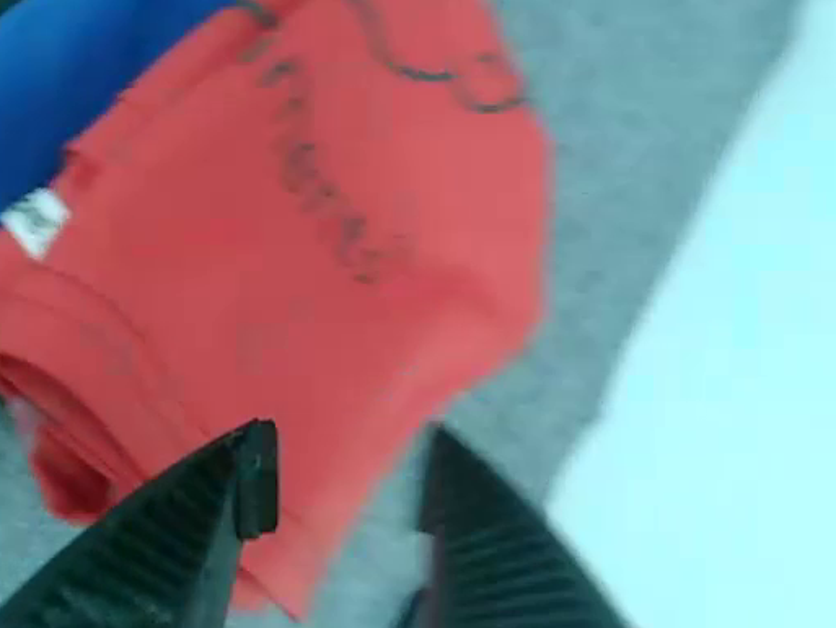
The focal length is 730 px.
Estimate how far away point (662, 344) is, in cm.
44.9
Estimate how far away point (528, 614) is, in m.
0.088
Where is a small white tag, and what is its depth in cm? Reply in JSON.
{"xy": [35, 224], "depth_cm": 14.6}
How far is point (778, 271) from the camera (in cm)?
43.2
